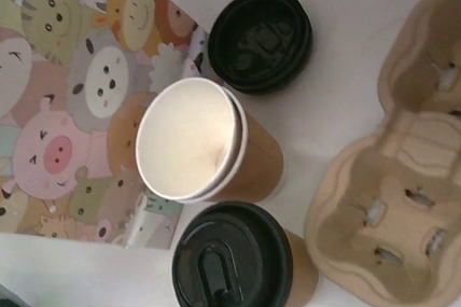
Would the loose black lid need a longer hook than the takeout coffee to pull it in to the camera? Yes
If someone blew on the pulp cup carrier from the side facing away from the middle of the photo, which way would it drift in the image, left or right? Left
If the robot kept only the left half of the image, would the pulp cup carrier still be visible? No
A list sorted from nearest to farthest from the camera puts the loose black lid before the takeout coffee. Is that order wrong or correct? Wrong
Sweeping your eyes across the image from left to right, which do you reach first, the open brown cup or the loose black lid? The open brown cup
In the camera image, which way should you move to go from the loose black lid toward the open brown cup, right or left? Left
